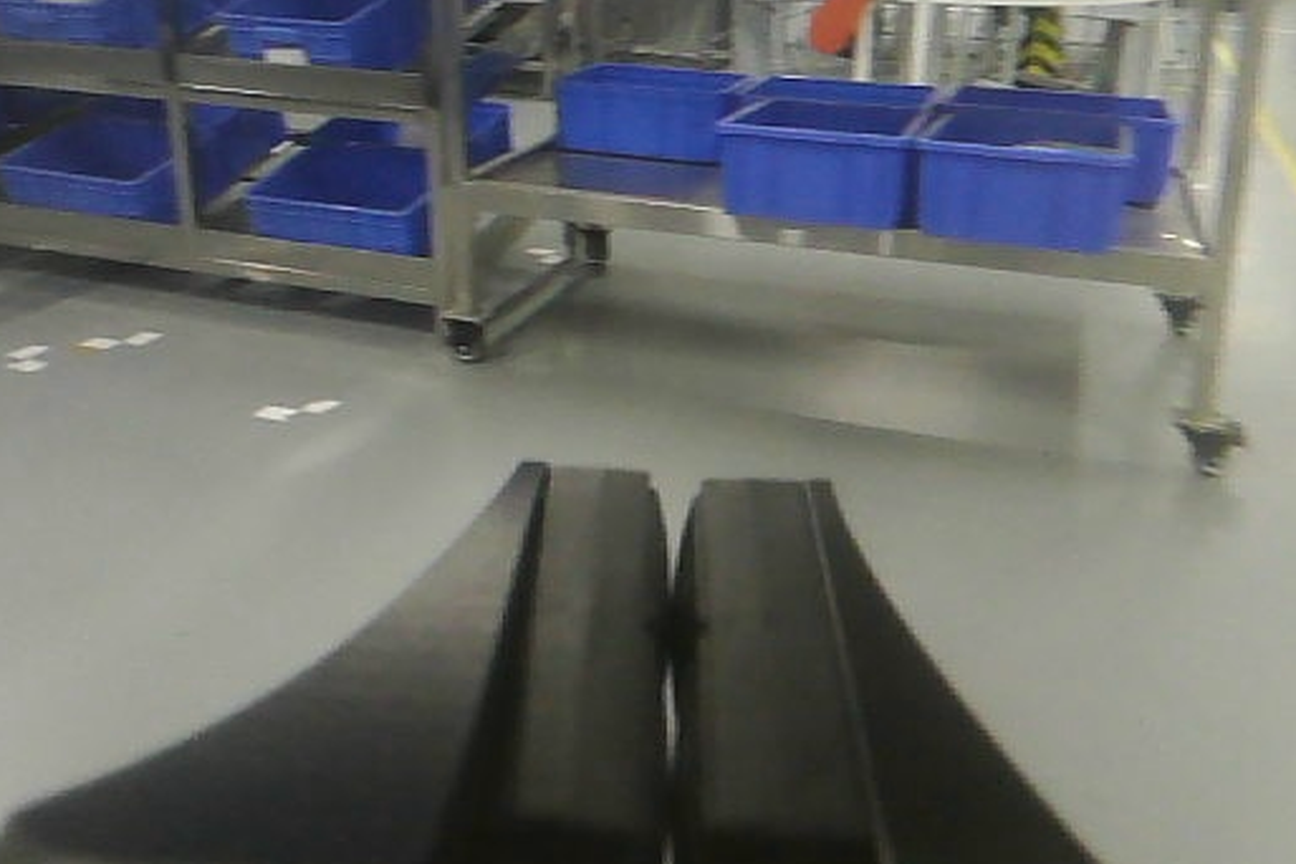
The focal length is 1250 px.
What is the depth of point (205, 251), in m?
2.75
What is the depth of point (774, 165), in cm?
226.5
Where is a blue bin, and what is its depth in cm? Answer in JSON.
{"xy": [1037, 178], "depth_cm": 213.4}
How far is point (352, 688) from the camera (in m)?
0.08
